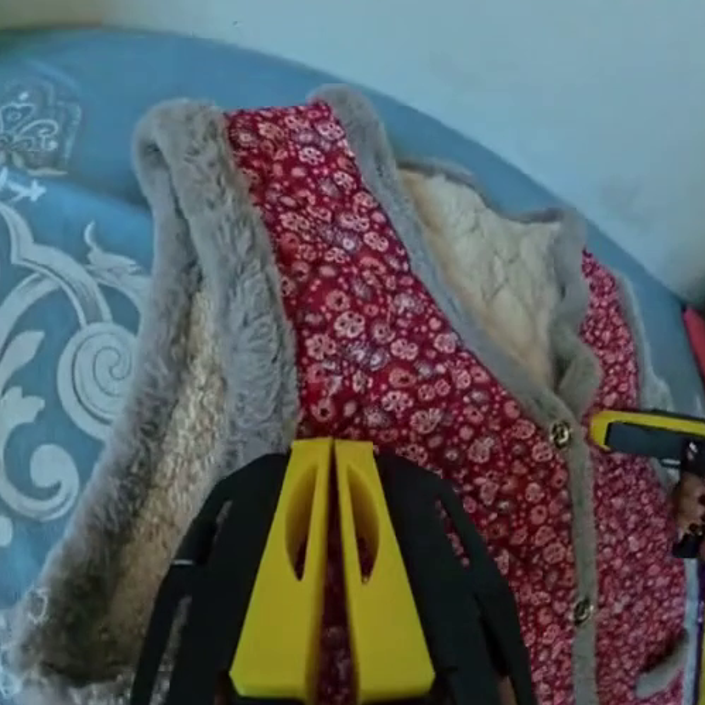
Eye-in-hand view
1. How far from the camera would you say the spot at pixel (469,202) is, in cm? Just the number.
28.5
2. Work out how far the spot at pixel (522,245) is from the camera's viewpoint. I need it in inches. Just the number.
12.7
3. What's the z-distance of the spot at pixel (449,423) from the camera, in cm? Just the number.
19.0
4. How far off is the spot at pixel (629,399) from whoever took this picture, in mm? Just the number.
317
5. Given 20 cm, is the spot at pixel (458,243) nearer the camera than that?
No
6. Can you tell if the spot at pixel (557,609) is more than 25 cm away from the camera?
No
